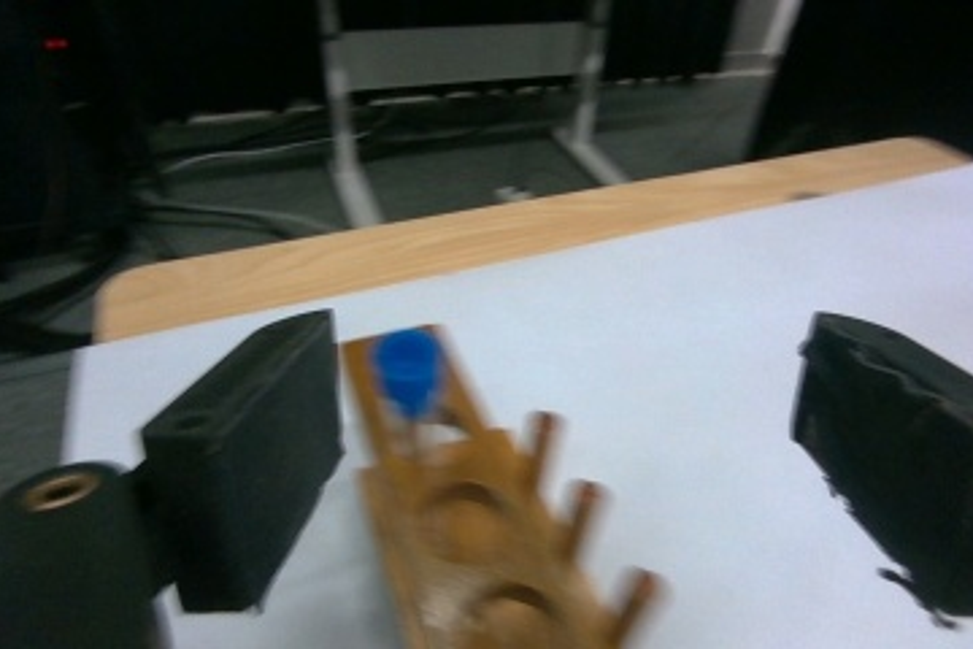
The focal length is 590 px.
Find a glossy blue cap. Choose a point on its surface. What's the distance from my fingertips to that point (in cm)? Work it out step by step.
Where the fingertips would meet: at (563, 364), depth: about 11.4 cm
Glossy blue cap: at (409, 369), depth: about 14.1 cm
Forward = object depth - fingertip depth = 14.1 - 11.4 = 2.7 cm
Right of the fingertips: about -3.4 cm
Down from the fingertips: about 0.3 cm
Total distance = sqrt(forward^2 + right^2 + down^2) = sqrt(2.7^2 + (-3.4)^2 + 0.3^2) = 4.4 cm
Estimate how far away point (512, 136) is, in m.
1.973
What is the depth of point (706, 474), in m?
0.269
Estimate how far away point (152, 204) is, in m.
1.515
